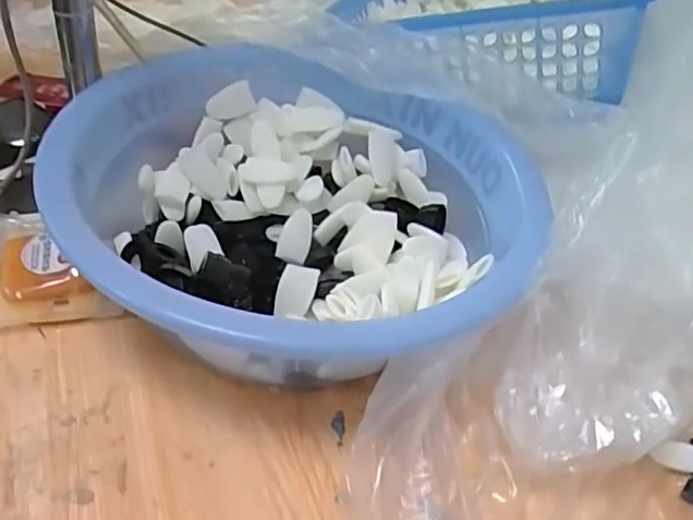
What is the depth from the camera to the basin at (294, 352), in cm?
47.0
